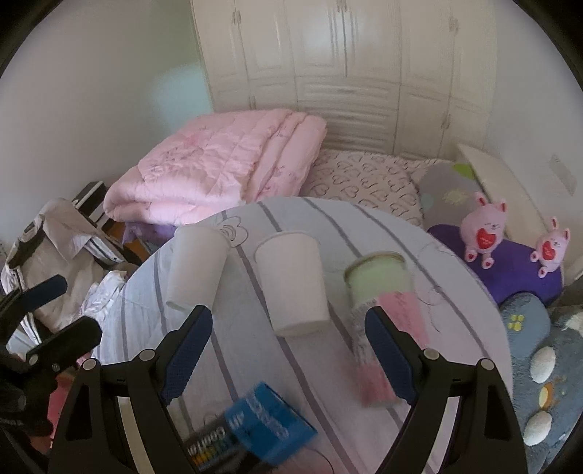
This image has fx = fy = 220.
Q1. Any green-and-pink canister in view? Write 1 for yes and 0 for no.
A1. 1

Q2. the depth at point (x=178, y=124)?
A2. 220.6 centimetres

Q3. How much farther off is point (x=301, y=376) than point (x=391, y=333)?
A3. 10.4 centimetres

